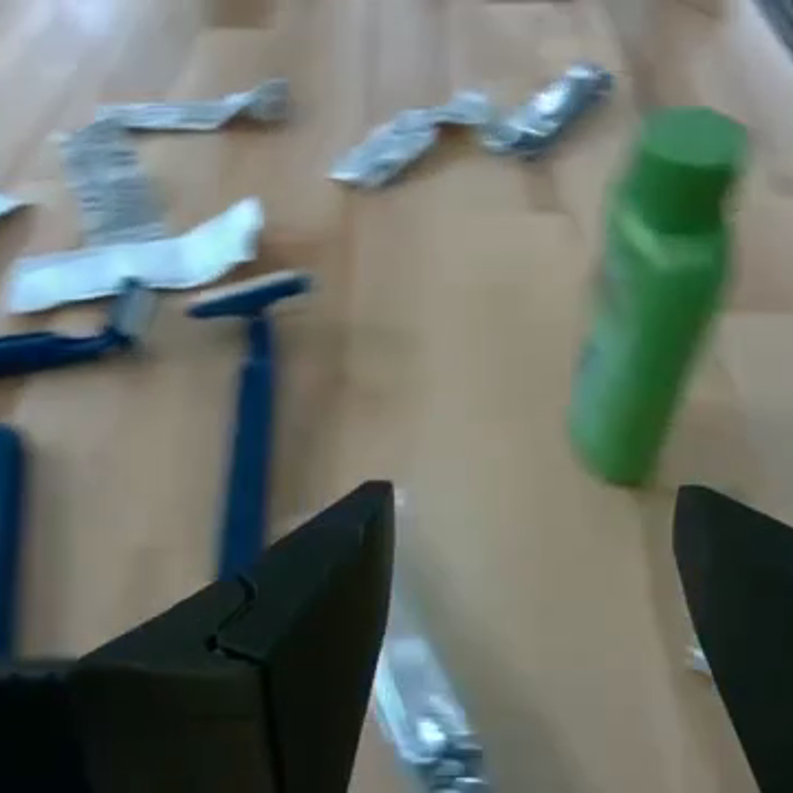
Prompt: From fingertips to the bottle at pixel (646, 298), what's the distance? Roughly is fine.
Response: About 7 cm.

